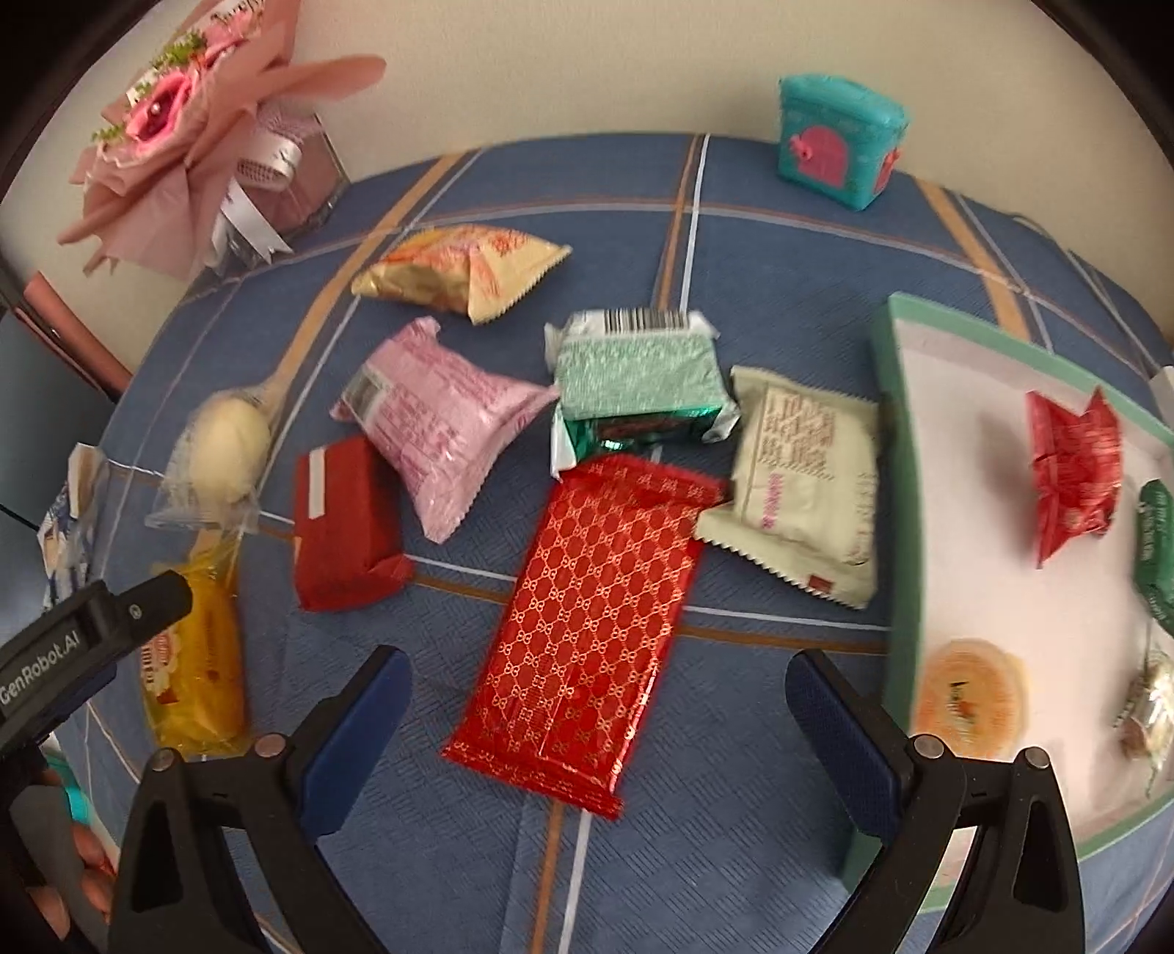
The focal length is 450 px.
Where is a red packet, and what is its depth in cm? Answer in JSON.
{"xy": [577, 657], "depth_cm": 13.4}
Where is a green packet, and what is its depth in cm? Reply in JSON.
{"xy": [637, 376], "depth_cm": 15.0}
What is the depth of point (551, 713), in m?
0.128
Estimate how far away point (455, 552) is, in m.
0.163
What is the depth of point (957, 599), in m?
0.125
